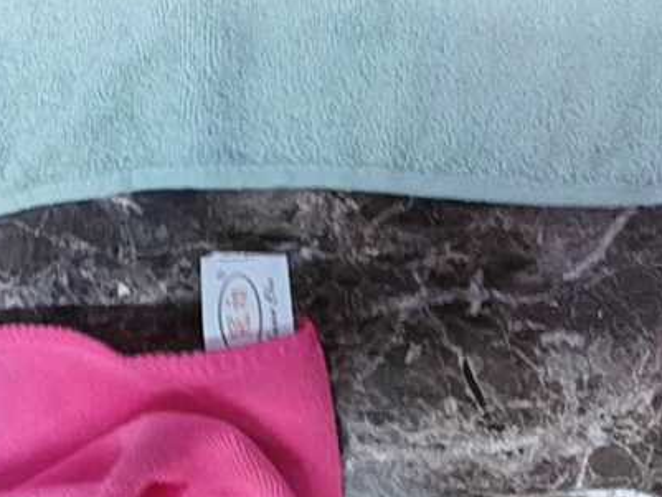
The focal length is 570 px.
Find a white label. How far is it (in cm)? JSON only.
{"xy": [248, 309], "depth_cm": 15.7}
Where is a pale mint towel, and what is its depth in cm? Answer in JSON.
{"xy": [5, 73], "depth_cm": 17.3}
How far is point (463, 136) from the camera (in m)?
0.15
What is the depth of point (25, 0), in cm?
16.7
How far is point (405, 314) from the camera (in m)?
0.17
